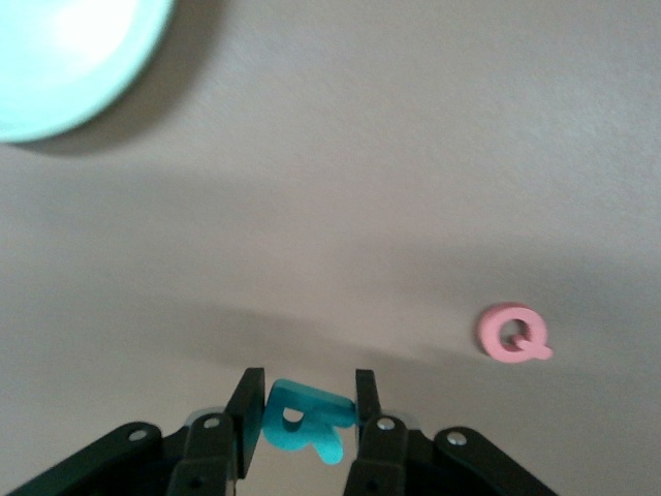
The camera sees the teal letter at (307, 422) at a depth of 15 cm.
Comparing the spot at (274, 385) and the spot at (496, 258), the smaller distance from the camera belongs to the spot at (274, 385).
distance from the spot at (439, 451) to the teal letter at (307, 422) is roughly 6 cm
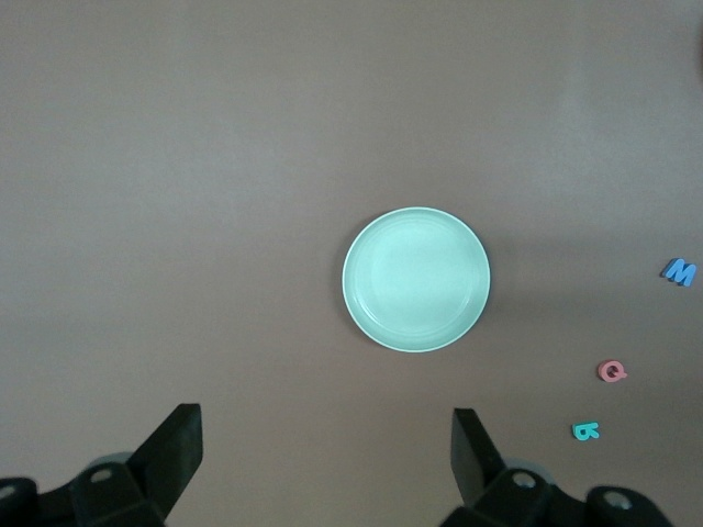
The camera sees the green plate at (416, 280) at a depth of 60 cm.
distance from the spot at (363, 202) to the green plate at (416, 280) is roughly 13 cm
